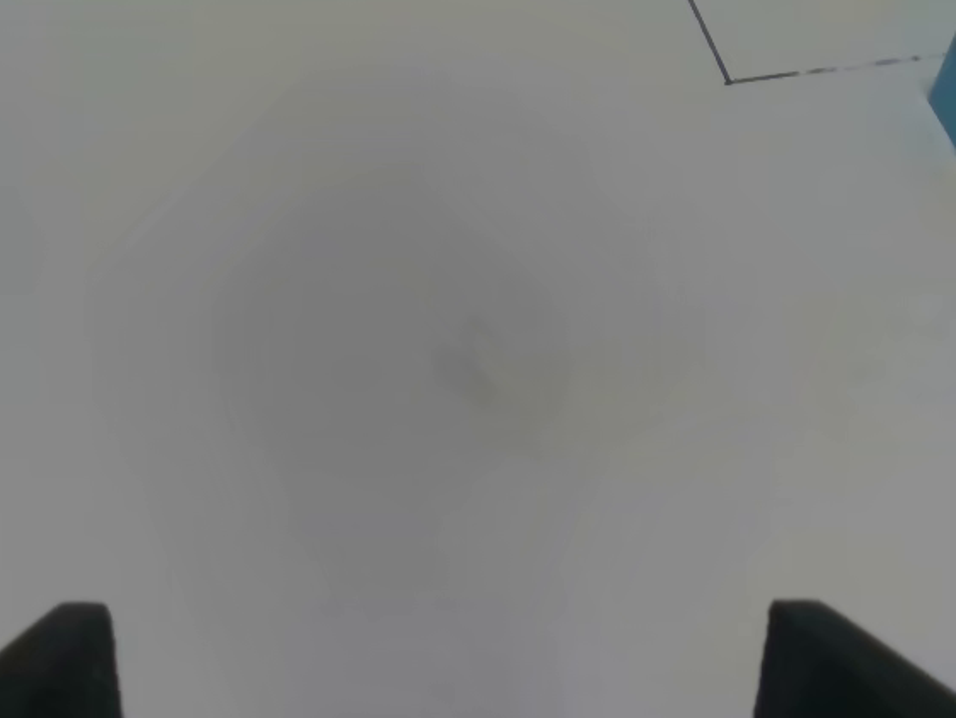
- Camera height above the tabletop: 0.35 m
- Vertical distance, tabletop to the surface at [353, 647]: 0.00 m
